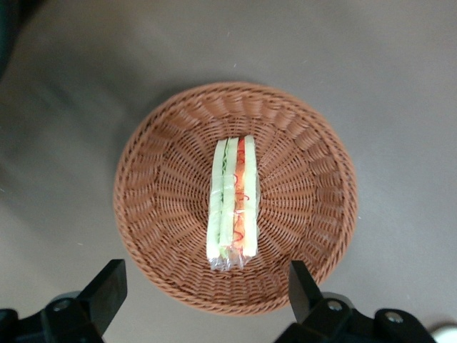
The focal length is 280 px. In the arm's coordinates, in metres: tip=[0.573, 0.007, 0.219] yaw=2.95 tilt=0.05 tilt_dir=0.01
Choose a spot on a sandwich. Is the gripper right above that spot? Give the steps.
Sandwich: pixel (232, 207)
Where the gripper would land: (224, 205)
Offset right in the image ~ 0.009 m
Offset up in the image ~ -0.002 m
Image right, in the arm's axes = (cos(yaw), sin(yaw)) = (cos(2.95), sin(2.95)) = (-0.982, 0.190)
Image up, in the arm's axes = (-sin(yaw), cos(yaw)) = (-0.190, -0.982)
Move = offset right * image right + offset up * image up = 0.009 * (-0.982, 0.190) + (-0.002) * (-0.190, -0.982) = (-0.008, 0.004) m
Target = tip + move = (0.573, 0.007) + (-0.008, 0.004) = (0.565, 0.011) m
Distance to move = sqrt((-0.008)**2 + 0.004**2) = 0.009 m
Lined up (within 0.02 m)? 0.009 < 0.02, so yes
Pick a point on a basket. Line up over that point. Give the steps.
Basket: pixel (150, 214)
Where the gripper would land: (224, 205)
Offset right in the image ~ -0.106 m
Offset up in the image ~ -0.037 m
Image right, in the arm's axes = (cos(yaw), sin(yaw)) = (cos(2.95), sin(2.95)) = (-0.982, 0.190)
Image up, in the arm's axes = (-sin(yaw), cos(yaw)) = (-0.190, -0.982)
Move = offset right * image right + offset up * image up = -0.106 * (-0.982, 0.190) + (-0.037) * (-0.190, -0.982) = (0.111, 0.016) m
Target = tip + move = (0.573, 0.007) + (0.111, 0.016) = (0.684, 0.023) m
Distance to move = sqrt(0.111**2 + 0.016**2) = 0.112 m
Lined up to begin with (within 0.02 m)? 0.112 >= 0.02, so no
